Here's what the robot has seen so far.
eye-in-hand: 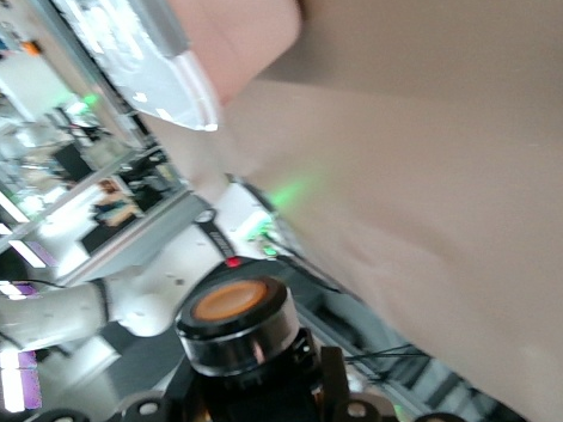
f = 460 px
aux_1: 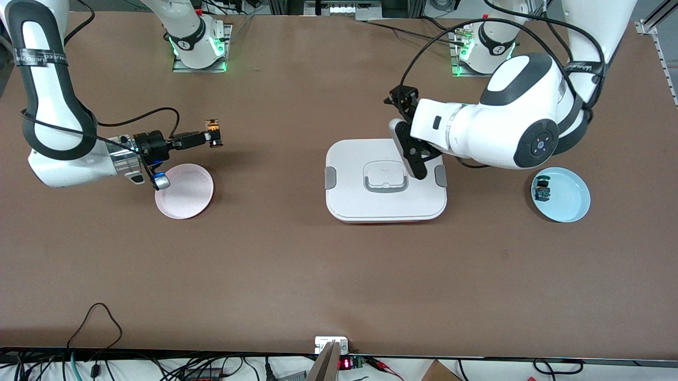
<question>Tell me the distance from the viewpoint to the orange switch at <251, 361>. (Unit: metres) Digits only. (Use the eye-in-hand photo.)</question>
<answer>0.128</answer>
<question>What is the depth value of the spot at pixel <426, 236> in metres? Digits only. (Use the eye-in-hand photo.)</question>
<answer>0.573</answer>
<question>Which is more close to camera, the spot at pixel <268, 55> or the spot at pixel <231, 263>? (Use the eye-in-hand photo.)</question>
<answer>spot at pixel <268, 55></answer>
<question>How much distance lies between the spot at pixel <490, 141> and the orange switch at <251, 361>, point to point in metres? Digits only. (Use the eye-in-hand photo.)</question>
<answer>0.327</answer>
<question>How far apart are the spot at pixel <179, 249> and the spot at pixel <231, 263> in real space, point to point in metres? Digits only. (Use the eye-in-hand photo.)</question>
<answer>0.135</answer>
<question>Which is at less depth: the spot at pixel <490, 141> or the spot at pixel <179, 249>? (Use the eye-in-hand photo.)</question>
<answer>spot at pixel <490, 141></answer>
